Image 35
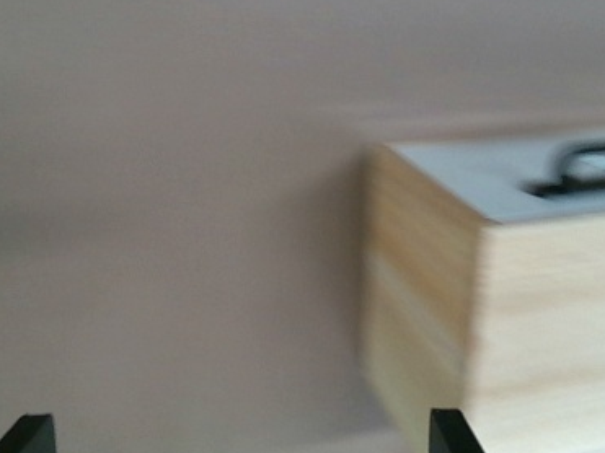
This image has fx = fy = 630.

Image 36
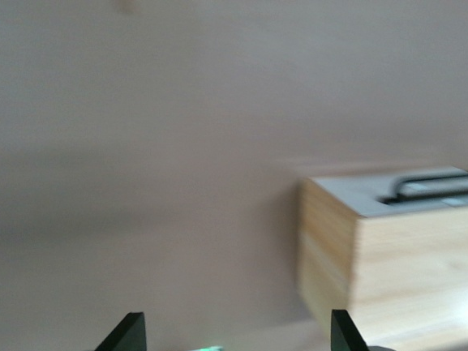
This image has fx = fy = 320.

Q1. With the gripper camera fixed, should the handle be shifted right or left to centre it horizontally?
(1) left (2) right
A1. (1)

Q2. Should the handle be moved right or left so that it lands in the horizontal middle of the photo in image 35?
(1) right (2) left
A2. (2)

